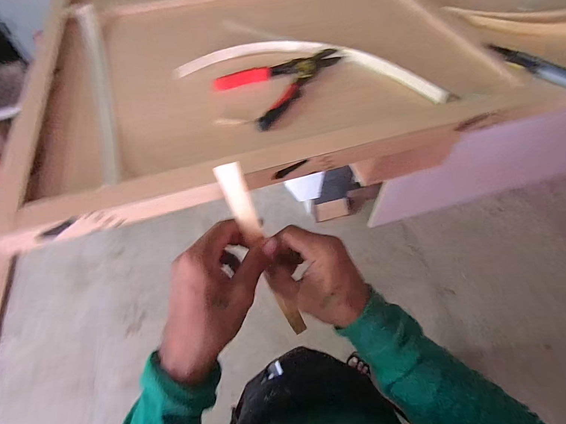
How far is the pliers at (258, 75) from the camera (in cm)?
51.4
